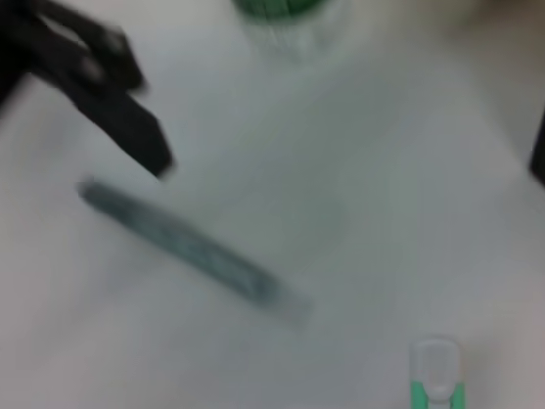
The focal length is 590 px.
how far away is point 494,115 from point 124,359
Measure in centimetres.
Around 19.8 cm
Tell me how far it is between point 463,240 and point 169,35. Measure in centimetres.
Around 18.8 cm
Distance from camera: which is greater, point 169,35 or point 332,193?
Point 169,35
